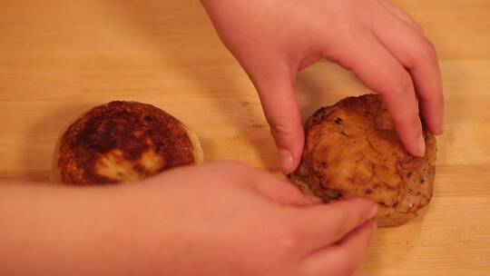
Looking through the camera, the spot at pixel (445, 217) is about 0.53 metres away.
Given the round patty at (122, 144) and the spot at pixel (311, 90), the farther one from the lens is the spot at pixel (311, 90).
The straight-line distance between the round patty at (122, 144) and the spot at pixel (141, 220) is 0.11 metres.
The spot at pixel (51, 237) is at a depth of 0.41 metres.
